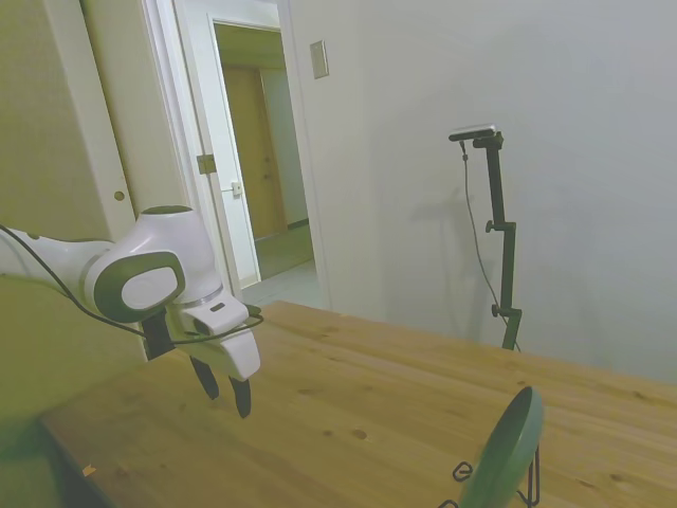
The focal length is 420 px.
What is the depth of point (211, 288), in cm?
60.9
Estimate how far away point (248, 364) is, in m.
0.604
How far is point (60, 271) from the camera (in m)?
0.559
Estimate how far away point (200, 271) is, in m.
0.592
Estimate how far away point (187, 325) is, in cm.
60.4
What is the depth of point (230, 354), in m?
0.587
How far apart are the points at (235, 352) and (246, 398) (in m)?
0.125
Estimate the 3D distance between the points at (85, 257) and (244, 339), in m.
0.237
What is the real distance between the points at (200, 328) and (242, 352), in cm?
6.9
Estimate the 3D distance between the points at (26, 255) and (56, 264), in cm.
3.7
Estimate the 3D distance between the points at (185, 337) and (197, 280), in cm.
13.8
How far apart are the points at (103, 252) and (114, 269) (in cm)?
5.8
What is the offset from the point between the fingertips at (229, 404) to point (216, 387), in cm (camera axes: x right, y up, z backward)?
-2.9, 2.1, -2.4
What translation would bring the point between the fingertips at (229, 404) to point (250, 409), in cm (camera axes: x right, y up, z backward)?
4.2, 0.3, 2.7
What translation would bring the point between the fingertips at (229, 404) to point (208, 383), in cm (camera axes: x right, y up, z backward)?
-3.8, 3.3, -1.1
